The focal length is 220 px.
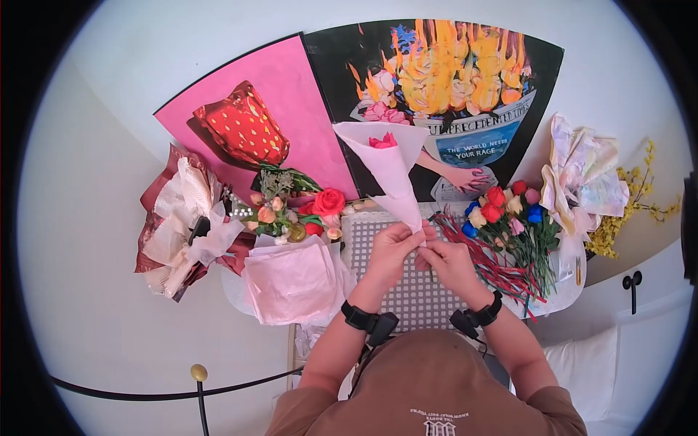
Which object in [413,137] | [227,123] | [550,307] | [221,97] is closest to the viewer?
[413,137]

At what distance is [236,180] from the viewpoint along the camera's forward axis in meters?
0.642

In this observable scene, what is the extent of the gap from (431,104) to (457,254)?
0.911ft

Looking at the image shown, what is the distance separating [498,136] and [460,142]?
0.310 feet

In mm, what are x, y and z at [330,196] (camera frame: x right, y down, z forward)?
(-80, -95, 652)

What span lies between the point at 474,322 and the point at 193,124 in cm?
76.6

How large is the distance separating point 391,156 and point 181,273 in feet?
1.850

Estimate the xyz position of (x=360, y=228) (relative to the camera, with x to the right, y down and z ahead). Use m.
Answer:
(0.008, 0.001, 0.694)

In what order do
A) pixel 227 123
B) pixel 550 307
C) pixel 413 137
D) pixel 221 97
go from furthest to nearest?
pixel 550 307 → pixel 227 123 → pixel 221 97 → pixel 413 137

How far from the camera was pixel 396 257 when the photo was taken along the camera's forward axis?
374 millimetres

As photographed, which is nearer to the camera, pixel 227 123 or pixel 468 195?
pixel 227 123

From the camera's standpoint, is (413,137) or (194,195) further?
(194,195)

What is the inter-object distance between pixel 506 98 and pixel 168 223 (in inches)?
34.48

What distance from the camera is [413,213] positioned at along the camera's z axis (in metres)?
0.332

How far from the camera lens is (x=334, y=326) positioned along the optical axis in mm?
379

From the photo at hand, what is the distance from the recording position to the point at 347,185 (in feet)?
2.084

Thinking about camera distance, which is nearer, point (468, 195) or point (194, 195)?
point (194, 195)

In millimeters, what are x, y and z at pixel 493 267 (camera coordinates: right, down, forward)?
(383, 109, 544)

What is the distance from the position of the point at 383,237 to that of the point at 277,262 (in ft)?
1.341

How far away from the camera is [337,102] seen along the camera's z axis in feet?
1.234

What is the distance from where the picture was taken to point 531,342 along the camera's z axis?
0.934ft

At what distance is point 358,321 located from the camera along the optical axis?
1.228 ft

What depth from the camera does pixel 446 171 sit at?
54.0 centimetres
